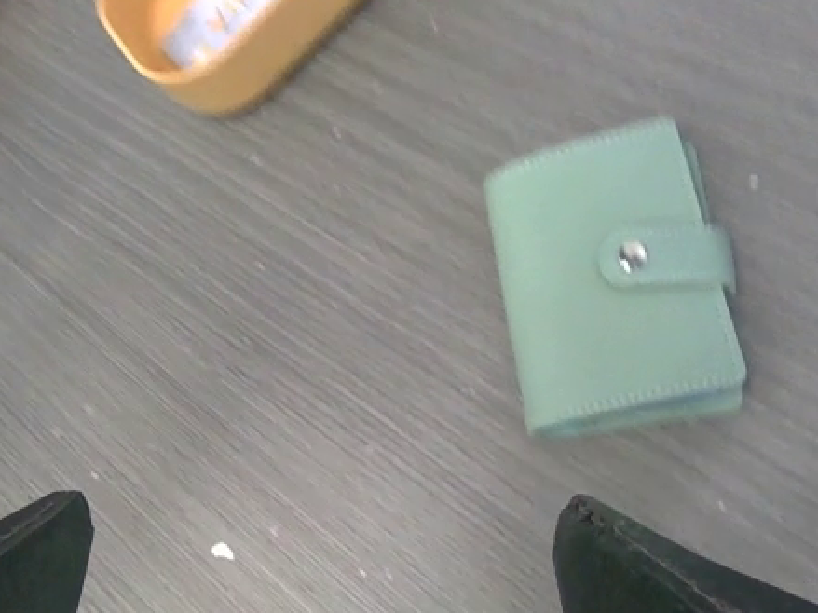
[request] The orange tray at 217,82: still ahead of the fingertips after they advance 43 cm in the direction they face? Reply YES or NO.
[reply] NO
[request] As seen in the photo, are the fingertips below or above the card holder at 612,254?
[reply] below
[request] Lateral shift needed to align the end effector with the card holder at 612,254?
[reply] 10.3 cm right
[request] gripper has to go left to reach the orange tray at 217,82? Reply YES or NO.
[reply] YES
